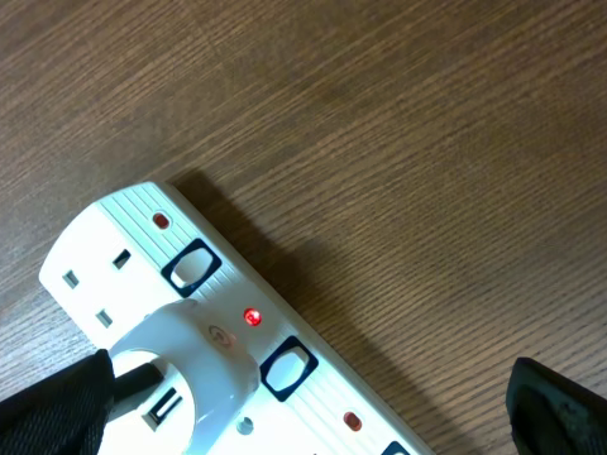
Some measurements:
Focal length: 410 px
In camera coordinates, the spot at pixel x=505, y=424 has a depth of 15.9 cm.
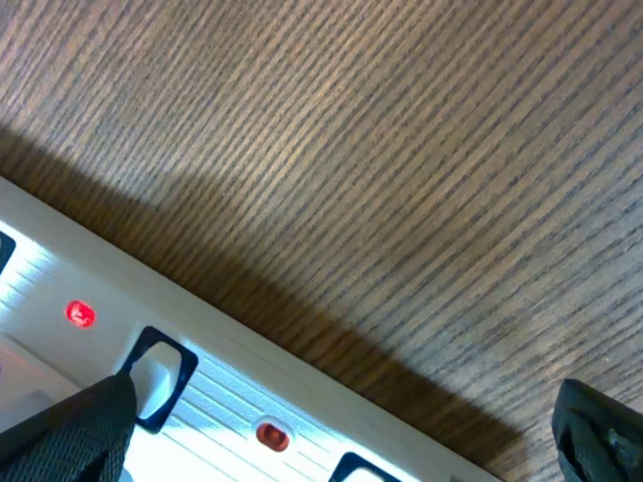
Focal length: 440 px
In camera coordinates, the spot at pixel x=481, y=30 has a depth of 8.6 cm.
